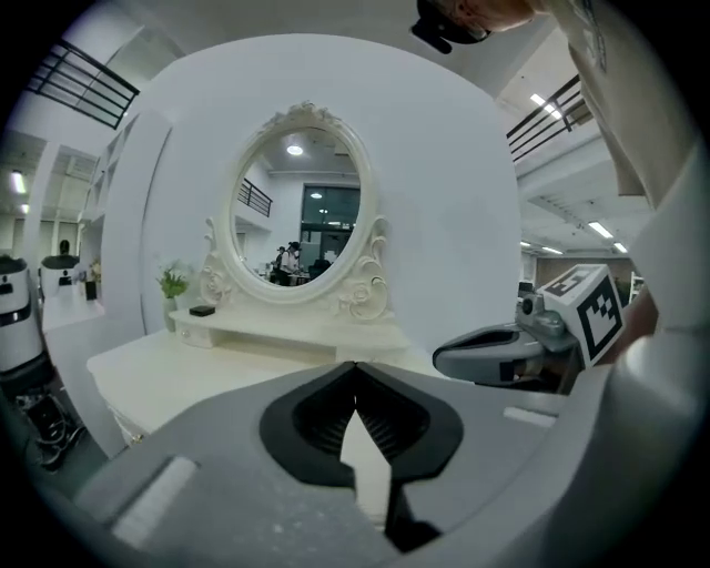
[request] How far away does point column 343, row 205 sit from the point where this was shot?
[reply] In camera coordinates, point column 343, row 205 has a depth of 0.542 m.
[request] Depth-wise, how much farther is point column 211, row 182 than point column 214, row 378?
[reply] Seen from the camera, point column 211, row 182 lies further off than point column 214, row 378 by about 0.180 m.
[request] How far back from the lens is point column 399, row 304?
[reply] Point column 399, row 304 sits 0.553 m from the camera.
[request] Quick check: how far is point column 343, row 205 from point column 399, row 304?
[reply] distance from point column 343, row 205 to point column 399, row 304 is roughly 0.389 m
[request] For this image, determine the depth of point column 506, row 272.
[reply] Point column 506, row 272 appears at a camera distance of 0.545 m.
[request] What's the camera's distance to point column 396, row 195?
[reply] From the lens, point column 396, row 195 is about 0.527 m away.
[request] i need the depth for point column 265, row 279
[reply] The z-distance from the camera to point column 265, row 279 is 0.537 m.
